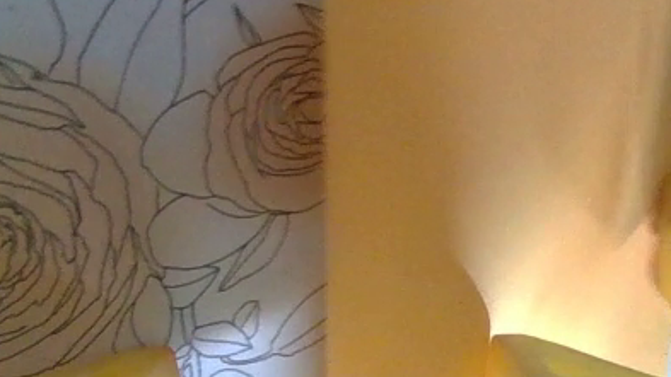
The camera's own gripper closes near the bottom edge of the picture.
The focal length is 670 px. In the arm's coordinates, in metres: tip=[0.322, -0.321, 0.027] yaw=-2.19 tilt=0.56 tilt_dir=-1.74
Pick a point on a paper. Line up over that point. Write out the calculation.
Paper: pixel (45, 29)
Going straight down, the gripper lands at: (297, 339)
Error right in the image ≈ -0.032 m
Error up in the image ≈ 0.050 m
Image right, in the arm's axes = (cos(yaw), sin(yaw)) = (cos(-2.19), sin(-2.19)) = (-0.580, -0.814)
Image up, in the arm's axes = (-sin(yaw), cos(yaw)) = (0.814, -0.580)
Move = error right · image right + error up · image up = -0.032 · (-0.580, -0.814) + 0.050 · (0.814, -0.580) = (0.059, -0.003) m
Goal = tip + move = (0.322, -0.321) + (0.059, -0.003) = (0.381, -0.324) m
Length of the move = √(0.059² + (-0.003)²) = 0.059 m
Lined up before the move (within 0.02 m)? 0.059 ≥ 0.02, so no
